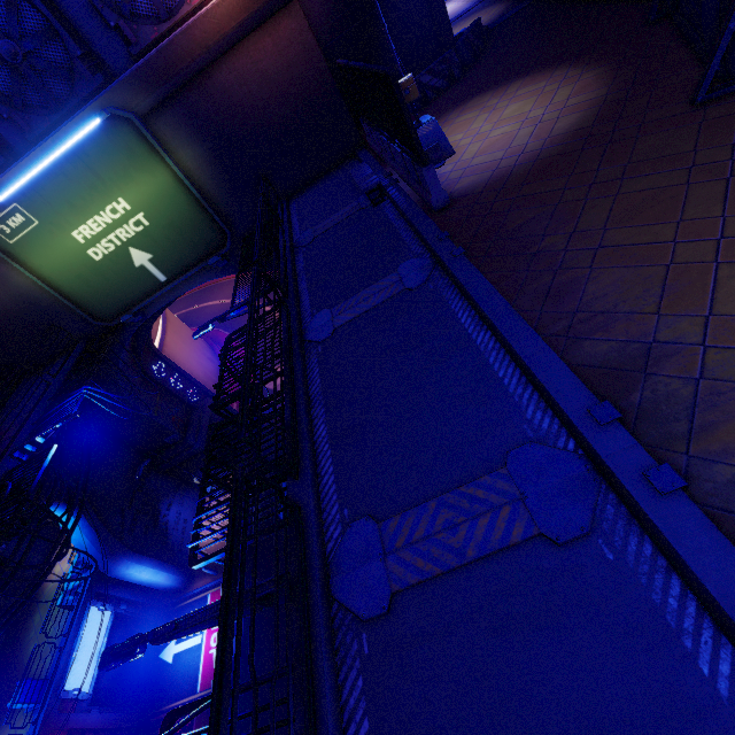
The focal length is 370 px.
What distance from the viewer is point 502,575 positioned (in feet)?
11.7

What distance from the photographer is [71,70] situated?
13625 mm

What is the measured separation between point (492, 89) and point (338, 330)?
33.9 ft

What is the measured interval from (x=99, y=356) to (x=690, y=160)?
18914 mm

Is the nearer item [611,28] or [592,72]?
[592,72]

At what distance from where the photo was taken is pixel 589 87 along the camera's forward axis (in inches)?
344

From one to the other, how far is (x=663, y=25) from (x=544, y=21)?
6.59 metres

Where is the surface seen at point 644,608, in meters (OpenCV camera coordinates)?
(2.25, 1.95, 2.98)

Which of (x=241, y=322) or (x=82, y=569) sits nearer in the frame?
(x=82, y=569)

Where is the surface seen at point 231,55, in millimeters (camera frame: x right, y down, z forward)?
(-4554, -10433, 12297)

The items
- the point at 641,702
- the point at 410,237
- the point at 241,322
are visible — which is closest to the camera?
the point at 641,702

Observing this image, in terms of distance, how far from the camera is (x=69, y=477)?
18.9m

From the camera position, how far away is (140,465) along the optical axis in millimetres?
20750

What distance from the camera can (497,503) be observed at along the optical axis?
398 centimetres

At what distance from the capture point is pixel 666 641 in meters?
2.81

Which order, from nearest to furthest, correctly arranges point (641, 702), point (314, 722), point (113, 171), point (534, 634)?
point (641, 702)
point (534, 634)
point (314, 722)
point (113, 171)

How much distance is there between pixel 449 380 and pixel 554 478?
196cm

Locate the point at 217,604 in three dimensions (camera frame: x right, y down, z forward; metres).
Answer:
(-1.95, 3.08, 4.77)

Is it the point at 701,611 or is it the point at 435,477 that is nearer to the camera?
the point at 701,611

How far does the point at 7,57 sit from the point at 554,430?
809 inches

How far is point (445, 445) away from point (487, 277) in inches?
123

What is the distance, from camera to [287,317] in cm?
849

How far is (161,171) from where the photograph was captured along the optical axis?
530 inches
